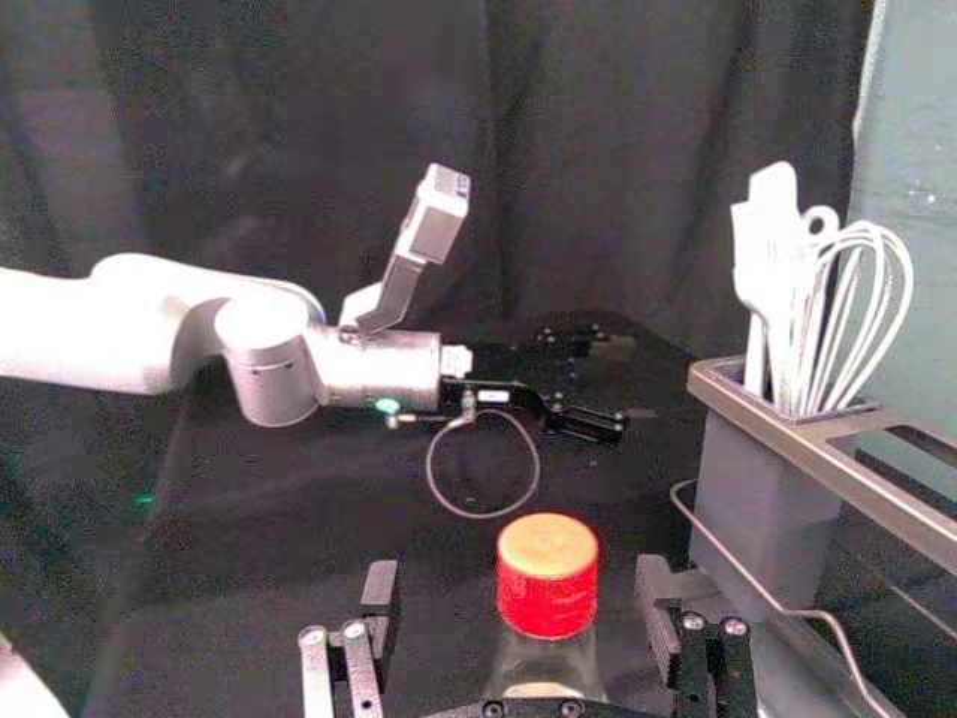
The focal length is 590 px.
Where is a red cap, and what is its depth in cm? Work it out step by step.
Position in the image: (546, 591)
Edges: (547, 513), (547, 637)
Apparent size = 637 - 513 = 124 px
Physical size: about 3.5 cm
Depth = focal length * physical size / apparent size = 590 * 3.5 / 124 = 16.7 cm
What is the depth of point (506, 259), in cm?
85.2
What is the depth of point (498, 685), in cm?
17.5
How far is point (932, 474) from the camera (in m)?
0.78
